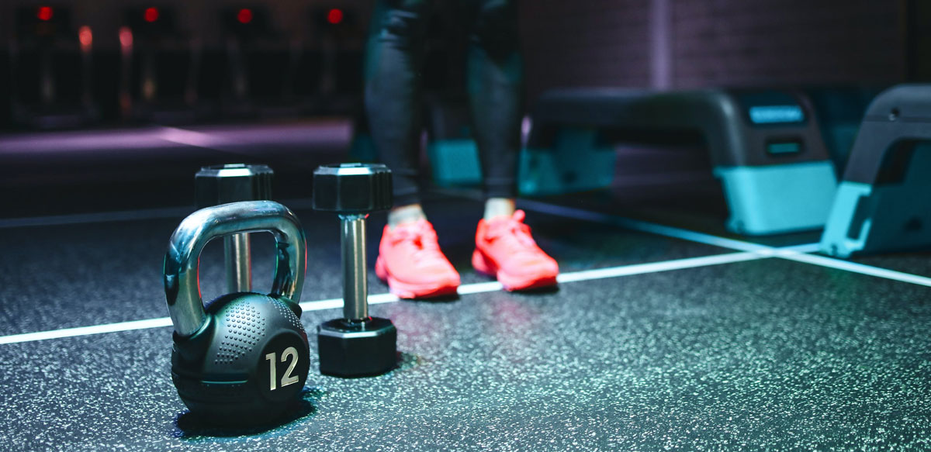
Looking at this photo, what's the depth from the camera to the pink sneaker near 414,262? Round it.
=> 8 feet.
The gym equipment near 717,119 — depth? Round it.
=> 11 feet.
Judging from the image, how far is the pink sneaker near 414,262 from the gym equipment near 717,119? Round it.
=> 3 feet.
